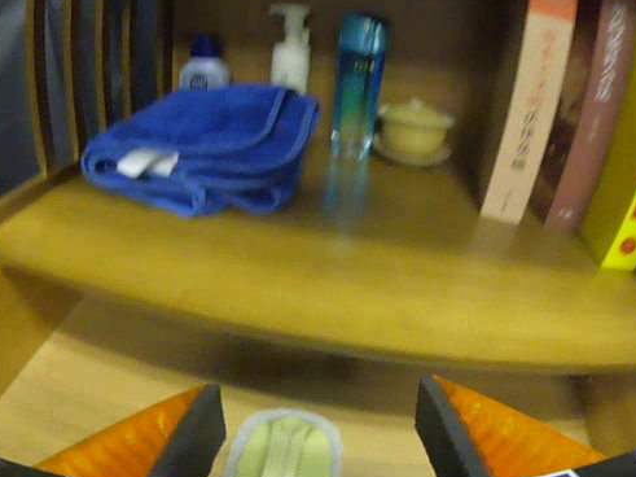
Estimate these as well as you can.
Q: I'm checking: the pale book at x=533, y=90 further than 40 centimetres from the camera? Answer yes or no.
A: no
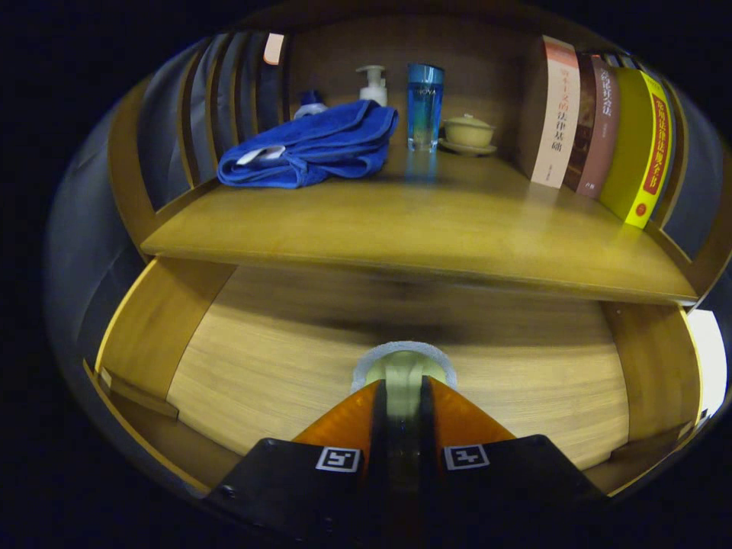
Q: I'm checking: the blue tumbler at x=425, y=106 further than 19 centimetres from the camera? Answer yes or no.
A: yes
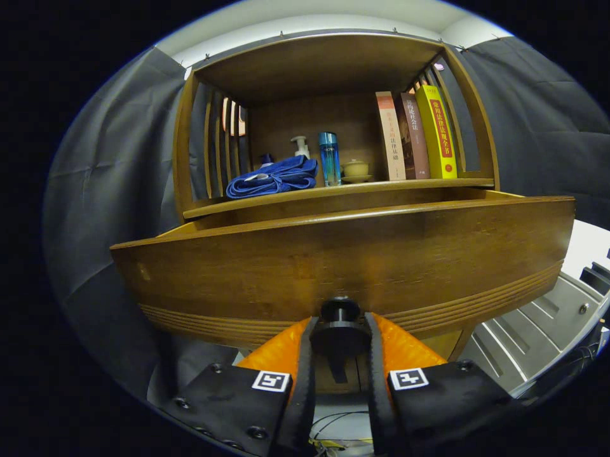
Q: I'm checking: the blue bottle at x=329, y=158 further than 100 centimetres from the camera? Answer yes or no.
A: no
